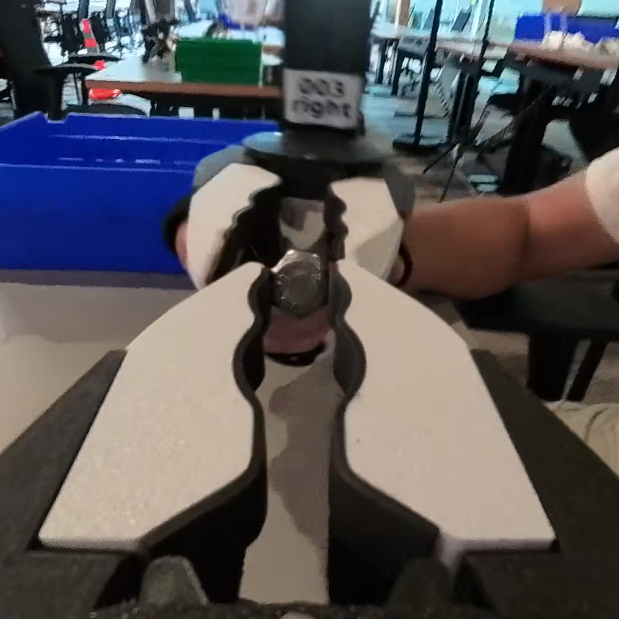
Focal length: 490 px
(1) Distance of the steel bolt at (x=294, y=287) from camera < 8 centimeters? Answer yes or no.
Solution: No
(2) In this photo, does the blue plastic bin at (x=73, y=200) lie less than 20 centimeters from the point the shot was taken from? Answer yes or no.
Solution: No
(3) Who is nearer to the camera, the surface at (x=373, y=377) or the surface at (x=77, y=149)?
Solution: The surface at (x=373, y=377)
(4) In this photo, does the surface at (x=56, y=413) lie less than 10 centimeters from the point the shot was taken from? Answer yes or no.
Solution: Yes
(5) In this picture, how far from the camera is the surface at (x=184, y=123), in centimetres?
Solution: 58.3 centimeters
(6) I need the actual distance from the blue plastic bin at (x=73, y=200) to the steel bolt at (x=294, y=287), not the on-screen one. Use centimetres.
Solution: 35.7 centimeters
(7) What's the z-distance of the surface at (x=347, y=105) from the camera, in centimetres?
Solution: 25.9 centimeters
